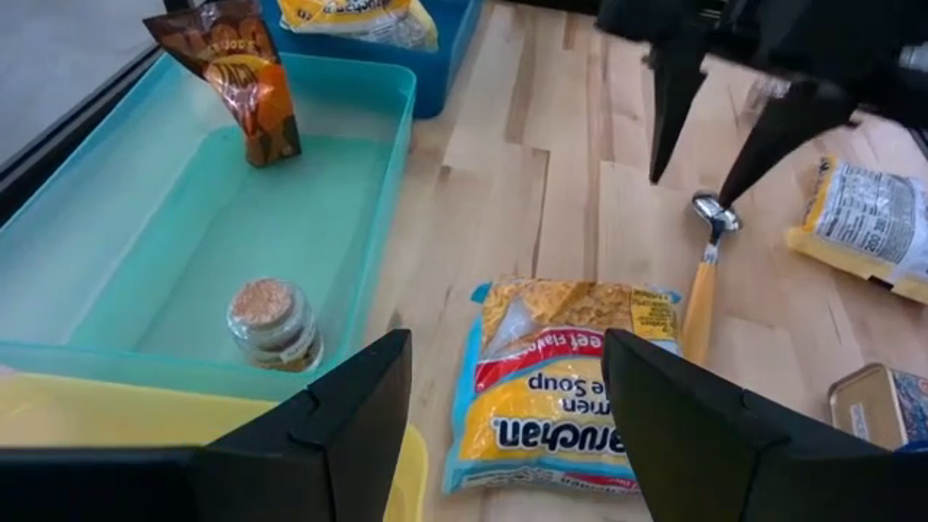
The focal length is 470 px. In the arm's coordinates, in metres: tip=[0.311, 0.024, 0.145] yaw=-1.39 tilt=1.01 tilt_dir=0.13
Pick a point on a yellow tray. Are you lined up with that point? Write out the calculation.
Yellow tray: pixel (60, 411)
Spot straight below the gripper: (468, 487)
Error right in the image ≈ -0.180 m
Error up in the image ≈ 0.024 m
Image right, in the arm's axes = (cos(yaw), sin(yaw)) = (cos(-1.39), sin(-1.39)) = (0.180, -0.984)
Image up, in the arm's axes = (-sin(yaw), cos(yaw)) = (0.984, 0.180)
Move = error right × image right + error up × image up = -0.180 × (0.180, -0.984) + 0.024 × (0.984, 0.180) = (-0.009, 0.181) m
Goal = tip + move = (0.311, 0.024) + (-0.009, 0.181) = (0.302, 0.205) m
Distance to move = √((-0.009)² + 0.181²) = 0.181 m
Lined up (within 0.02 m)? 0.181 ≥ 0.02, so no
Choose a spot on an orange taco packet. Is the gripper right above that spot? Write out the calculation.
Orange taco packet: pixel (213, 36)
Spot straight below the gripper: (468, 487)
Error right in the image ≈ -0.172 m
Error up in the image ≈ 0.255 m
Image right, in the arm's axes = (cos(yaw), sin(yaw)) = (cos(-1.39), sin(-1.39)) = (0.180, -0.984)
Image up, in the arm's axes = (-sin(yaw), cos(yaw)) = (0.984, 0.180)
Move = error right × image right + error up × image up = -0.172 × (0.180, -0.984) + 0.255 × (0.984, 0.180) = (0.220, 0.215) m
Goal = tip + move = (0.311, 0.024) + (0.220, 0.215) = (0.531, 0.239) m
Distance to move = √(0.220² + 0.215²) = 0.308 m
Lined up (within 0.02 m)? 0.308 ≥ 0.02, so no
